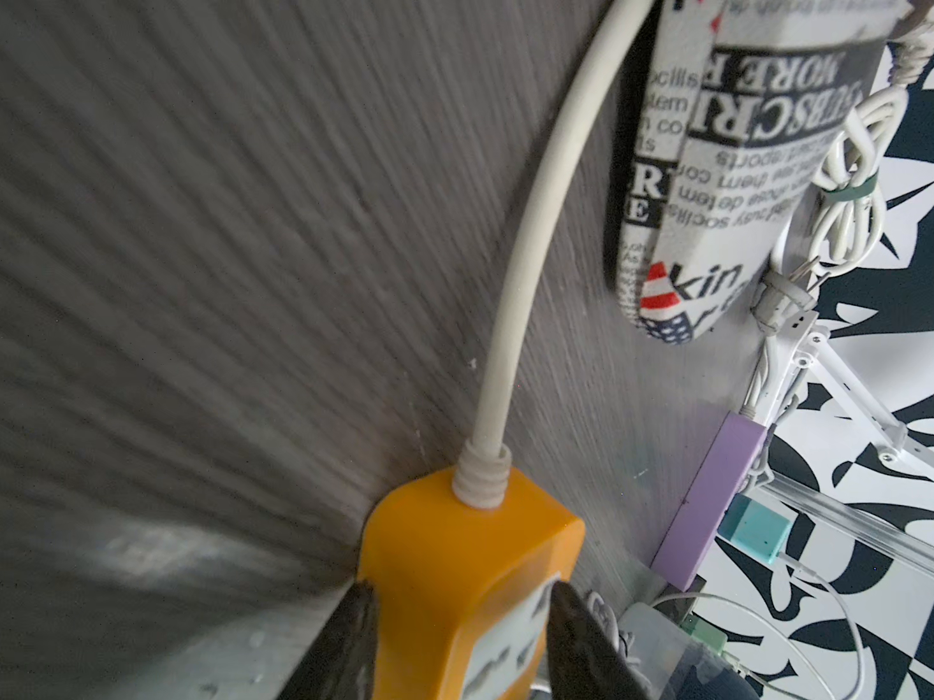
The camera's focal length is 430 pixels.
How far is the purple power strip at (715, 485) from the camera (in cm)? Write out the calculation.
Real span ≈ 15.1 cm
Edge pixels: (667, 581), (749, 419)
Apparent span = sqrt((749 - 667)^2 + (581 - 419)^2) = 182 px
Depth = focal length * real span / apparent span = 430 * 15.1 / 182 = 35.7 cm
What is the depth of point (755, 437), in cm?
37.0
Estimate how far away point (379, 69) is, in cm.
6.0
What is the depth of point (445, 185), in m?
0.07
